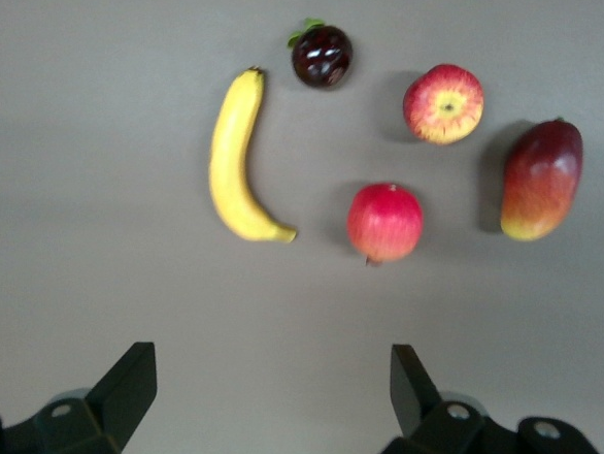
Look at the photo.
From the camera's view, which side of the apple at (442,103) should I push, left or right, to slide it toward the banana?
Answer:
Right.
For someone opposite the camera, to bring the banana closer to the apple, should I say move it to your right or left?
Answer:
Left.
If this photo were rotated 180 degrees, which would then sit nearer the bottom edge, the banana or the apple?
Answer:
The apple.
